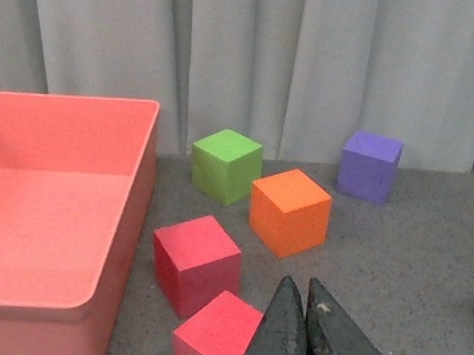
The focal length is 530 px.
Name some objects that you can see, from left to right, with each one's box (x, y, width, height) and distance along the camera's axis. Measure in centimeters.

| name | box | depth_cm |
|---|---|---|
| pink cube | [154, 216, 88, 102] | 44.7 |
| green cube | [192, 130, 70, 75] | 59.3 |
| orange cube | [249, 170, 83, 88] | 52.0 |
| purple cube | [338, 131, 65, 73] | 62.9 |

